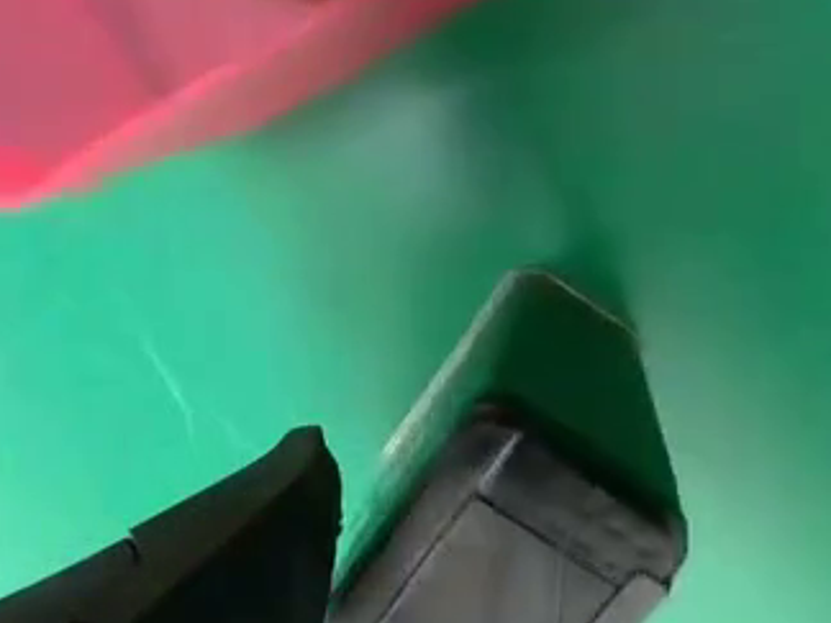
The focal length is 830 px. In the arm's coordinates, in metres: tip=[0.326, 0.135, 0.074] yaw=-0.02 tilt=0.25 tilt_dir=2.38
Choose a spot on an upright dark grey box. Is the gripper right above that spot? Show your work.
Upright dark grey box: at (501, 552)
Going straight down, the gripper lands at: (597, 473)
Error right in the picture ≈ -0.010 m
Error up in the picture ≈ -0.005 m
Picture right, in the arm's axes = (cos(yaw), sin(yaw)) = (cos(-0.02), sin(-0.02)) = (1.000, -0.020)
Picture up, in the arm's axes = (-sin(yaw), cos(yaw)) = (0.020, 1.000)
Move = error right × picture right + error up × picture up = -0.010 × (1.000, -0.020) + (-0.005) × (0.020, 1.000) = (-0.010, -0.005) m
New position = tip + move = (0.326, 0.135) + (-0.010, -0.005) = (0.316, 0.130) m
Length of the move = √((-0.010)² + (-0.005)²) = 0.011 m
Lined up (within 0.02 m)? 0.011 < 0.02, so yes
